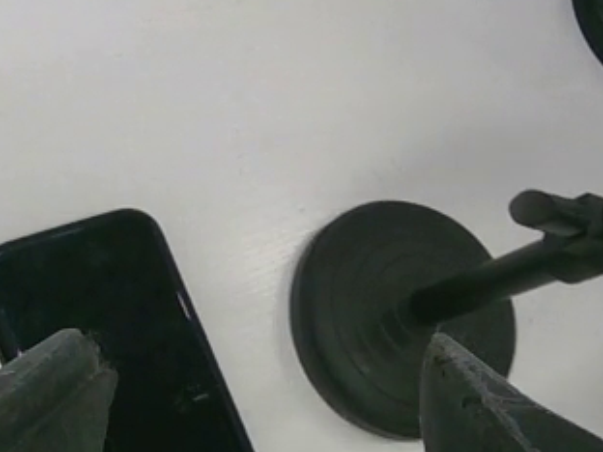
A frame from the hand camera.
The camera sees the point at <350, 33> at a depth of 45 centimeters.
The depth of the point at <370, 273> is 38 centimeters.
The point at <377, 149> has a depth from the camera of 43 centimeters.
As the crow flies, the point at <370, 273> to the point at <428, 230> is 4 centimeters.
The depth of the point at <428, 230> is 40 centimeters.
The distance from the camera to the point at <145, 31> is 39 centimeters.
